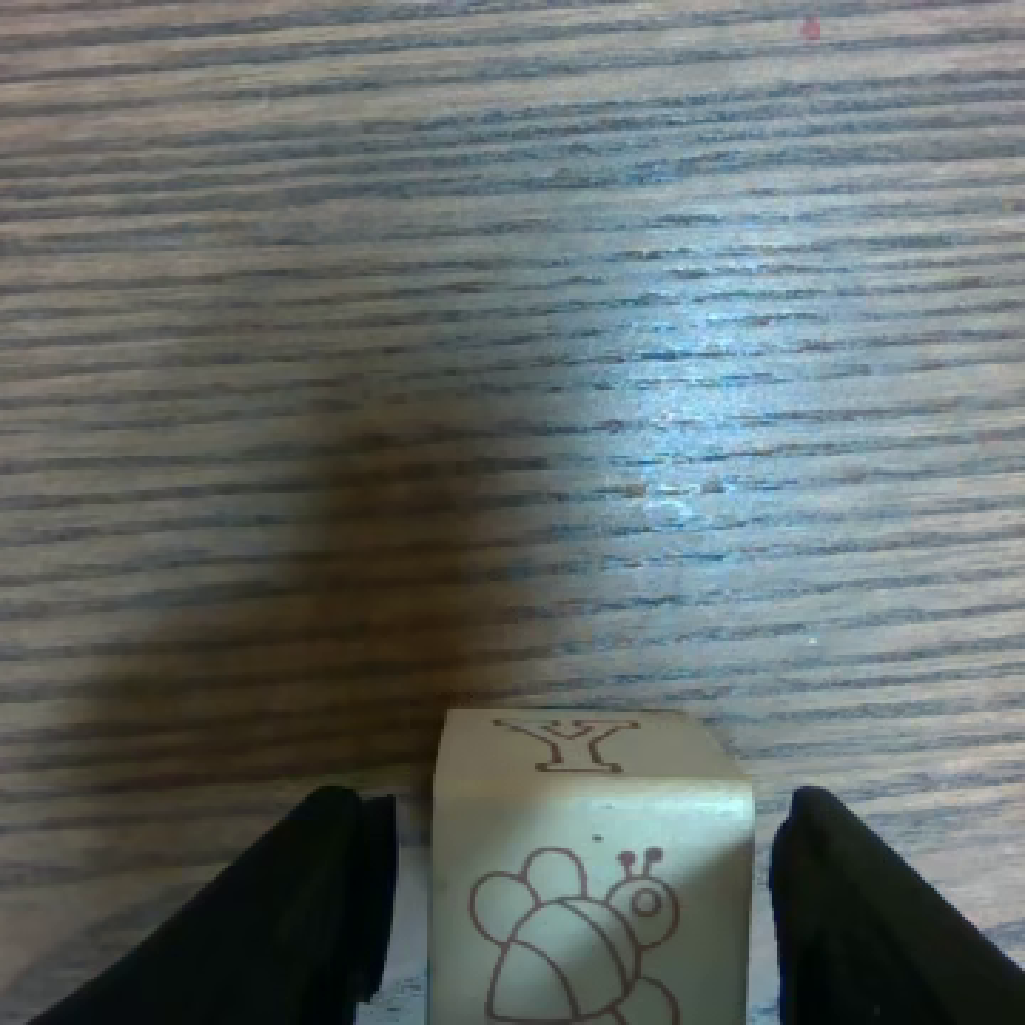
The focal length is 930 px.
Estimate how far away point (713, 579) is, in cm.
11.7
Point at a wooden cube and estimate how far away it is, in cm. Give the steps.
Pixel: (593, 807)
Edges: (434, 866), (750, 866)
Size in pixels = 750 - 434 = 316 px
Real size: about 2.9 cm
Distance from the camera = focal length * real size / size in pixels = 930 * 2.9 / 316 = 8.5 cm
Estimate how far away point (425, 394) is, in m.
0.12
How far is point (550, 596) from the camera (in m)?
0.12
